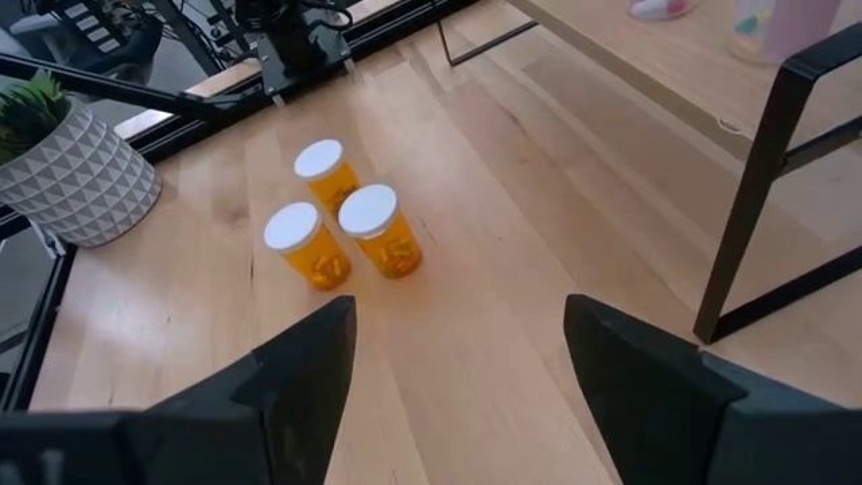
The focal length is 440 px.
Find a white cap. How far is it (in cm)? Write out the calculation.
Location: (294, 222)
Edge pixels: (271, 248), (312, 206)
Size in pixels = √((312 - 271)² + (248 - 206)²) = 59 px
True size ≈ 4.5 cm
Depth = focal length · true size / size in pixels = 440 · 4.5 / 59 = 33.6 cm
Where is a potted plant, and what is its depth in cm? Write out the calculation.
Location: (78, 182)
Edge pixels: (22, 214), (100, 120)
Size in pixels = √((100 - 22)² + (214 - 120)²) = 122 px
True size ≈ 12.9 cm
Depth = focal length · true size / size in pixels = 440 · 12.9 / 122 = 46.5 cm
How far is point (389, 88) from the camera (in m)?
0.555
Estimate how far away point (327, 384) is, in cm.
8.0
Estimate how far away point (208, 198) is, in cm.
52.6
